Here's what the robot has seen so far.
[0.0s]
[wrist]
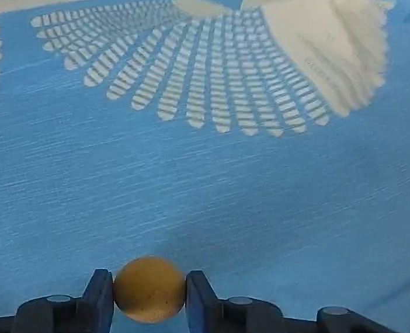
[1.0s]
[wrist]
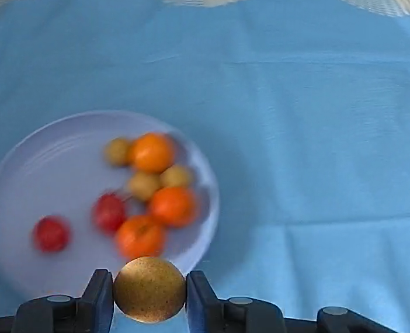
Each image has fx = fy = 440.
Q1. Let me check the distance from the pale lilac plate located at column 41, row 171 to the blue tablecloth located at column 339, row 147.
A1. 294 millimeters

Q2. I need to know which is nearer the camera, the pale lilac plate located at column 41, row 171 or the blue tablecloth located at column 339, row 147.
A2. the pale lilac plate

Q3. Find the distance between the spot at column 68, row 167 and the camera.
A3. 383 millimeters

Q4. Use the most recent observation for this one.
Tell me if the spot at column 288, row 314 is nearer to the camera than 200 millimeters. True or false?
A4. false

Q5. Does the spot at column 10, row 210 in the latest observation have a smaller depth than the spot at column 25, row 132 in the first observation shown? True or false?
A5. false

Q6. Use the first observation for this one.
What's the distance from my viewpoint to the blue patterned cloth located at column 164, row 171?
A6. 215 millimeters

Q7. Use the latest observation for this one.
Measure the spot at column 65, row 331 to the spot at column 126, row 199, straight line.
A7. 281 millimeters

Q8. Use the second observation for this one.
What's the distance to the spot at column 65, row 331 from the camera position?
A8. 94 millimeters

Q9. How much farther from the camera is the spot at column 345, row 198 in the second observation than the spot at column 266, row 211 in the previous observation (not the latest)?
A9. 190 millimeters

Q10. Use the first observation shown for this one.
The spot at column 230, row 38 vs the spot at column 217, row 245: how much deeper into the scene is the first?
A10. 80 millimeters

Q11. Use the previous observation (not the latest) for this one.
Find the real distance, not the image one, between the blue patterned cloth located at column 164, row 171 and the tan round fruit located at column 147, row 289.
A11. 90 millimeters

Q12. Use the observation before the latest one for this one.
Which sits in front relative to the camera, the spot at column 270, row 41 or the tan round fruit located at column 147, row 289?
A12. the tan round fruit located at column 147, row 289

